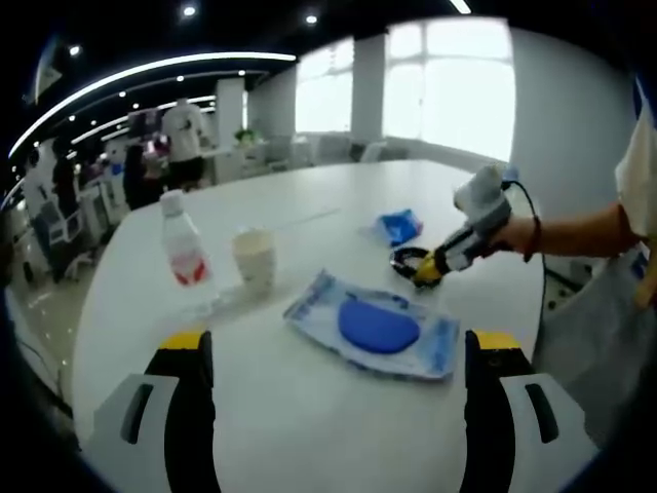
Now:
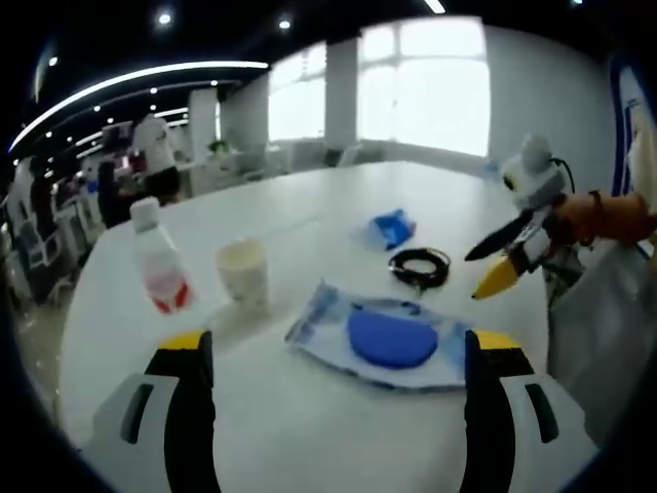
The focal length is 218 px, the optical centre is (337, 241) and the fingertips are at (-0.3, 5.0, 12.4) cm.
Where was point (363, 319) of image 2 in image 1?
[355, 308]
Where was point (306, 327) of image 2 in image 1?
[304, 307]
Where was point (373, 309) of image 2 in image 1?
[365, 299]
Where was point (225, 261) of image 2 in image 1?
[239, 247]
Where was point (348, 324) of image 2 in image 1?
[340, 310]
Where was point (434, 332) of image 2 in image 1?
[417, 325]
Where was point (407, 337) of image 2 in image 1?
[390, 327]
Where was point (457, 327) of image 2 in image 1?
[441, 323]
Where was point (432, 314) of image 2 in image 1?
[420, 310]
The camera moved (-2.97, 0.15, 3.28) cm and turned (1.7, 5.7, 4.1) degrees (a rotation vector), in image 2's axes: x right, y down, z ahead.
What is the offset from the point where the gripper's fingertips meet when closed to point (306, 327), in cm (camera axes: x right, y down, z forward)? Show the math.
In image 1: (304, 307)
Lens distortion: small
Corrected for the turn = (304, 307) rotated by (-1.7, -5.7, -4.1) degrees = (286, 319)
Shift in x = 286 - 306 = -20 px
Pixels from centre = 286 - 337 = -51 px
Depth = (focal length · move right - pixels from centre · move ahead) / shift = (218 · (-2.97) - (-51) · 3.28) / (-20) = (-647.46 - (-167.28)) / (-20) = -480.18 / (-20) = 24.0 cm
Right of the camera ≈ -3.5 cm
Down from the camera ≈ 10.1 cm
From the fingertips = (right, down, depth) - fingertips = (-3.5, 10.1, 24.0) - (-0.3, 5.0, 12.4) = (-3.2, 5.1, 11.6) cm
If I closed now, would that point be between the fingertips? no
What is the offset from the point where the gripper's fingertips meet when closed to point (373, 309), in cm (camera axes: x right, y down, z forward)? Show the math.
In image 1: (365, 299)
Lens distortion: small
Corrected for the turn = (365, 299) rotated by (-1.7, -5.7, -4.1) degrees = (348, 304)
Shift in x = 348 - 373 = -25 px
Pixels from centre = 348 - 337 = 11 px
Depth = (focal length · move right - pixels from centre · move ahead) / shift = (218 · (-2.97) - 11 · 3.28) / (-25) = (-647.46 - 36.08) / (-25) = -683.54 / (-25) = 27.3 cm
Right of the camera ≈ 4.7 cm
Down from the camera ≈ 8.9 cm
From the fingertips = (right, down, depth) - fingertips = (4.7, 8.9, 27.3) - (-0.3, 5.0, 12.4) = (5.0, 3.9, 14.9) cm
If I closed now, would that point be between the fingertips? no
